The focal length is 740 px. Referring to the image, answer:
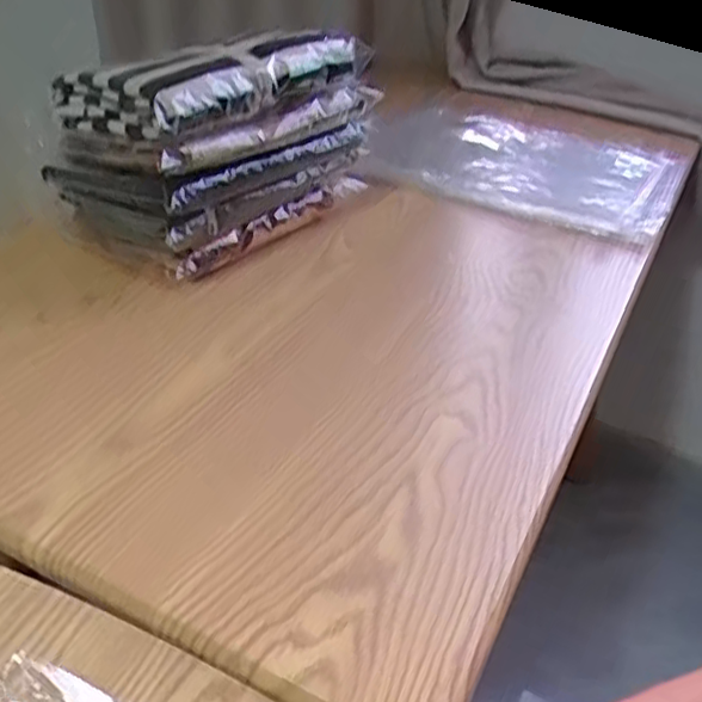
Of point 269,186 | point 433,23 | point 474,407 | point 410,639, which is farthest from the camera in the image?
point 433,23

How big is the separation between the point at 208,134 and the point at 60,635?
41.1 centimetres

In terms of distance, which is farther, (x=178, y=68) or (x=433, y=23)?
(x=433, y=23)

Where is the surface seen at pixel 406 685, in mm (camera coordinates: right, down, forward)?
(28, 170, 375)

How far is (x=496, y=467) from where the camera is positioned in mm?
511

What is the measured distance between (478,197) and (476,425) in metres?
0.445

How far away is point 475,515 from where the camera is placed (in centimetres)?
47.4

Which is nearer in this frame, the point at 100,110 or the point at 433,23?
the point at 100,110

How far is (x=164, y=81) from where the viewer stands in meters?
0.597

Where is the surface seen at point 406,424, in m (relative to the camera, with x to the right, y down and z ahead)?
(0.040, 0.053, 0.532)

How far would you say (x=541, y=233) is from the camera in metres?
0.859

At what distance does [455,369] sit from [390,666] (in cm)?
26.2

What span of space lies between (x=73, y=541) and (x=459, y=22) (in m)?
1.105

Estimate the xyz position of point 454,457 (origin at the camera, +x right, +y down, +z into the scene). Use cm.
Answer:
(7.2, 7.4, 51.2)

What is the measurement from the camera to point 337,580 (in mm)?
422

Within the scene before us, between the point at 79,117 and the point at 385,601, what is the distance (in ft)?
1.654

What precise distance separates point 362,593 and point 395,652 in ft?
0.124

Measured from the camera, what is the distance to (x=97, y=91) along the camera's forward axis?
64.5 centimetres

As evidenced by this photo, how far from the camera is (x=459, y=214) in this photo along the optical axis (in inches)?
34.93

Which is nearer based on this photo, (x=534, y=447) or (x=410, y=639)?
(x=410, y=639)

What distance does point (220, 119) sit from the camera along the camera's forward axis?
24.89 inches

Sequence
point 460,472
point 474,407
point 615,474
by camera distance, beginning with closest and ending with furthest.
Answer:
point 460,472 → point 474,407 → point 615,474

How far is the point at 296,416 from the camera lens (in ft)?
1.777
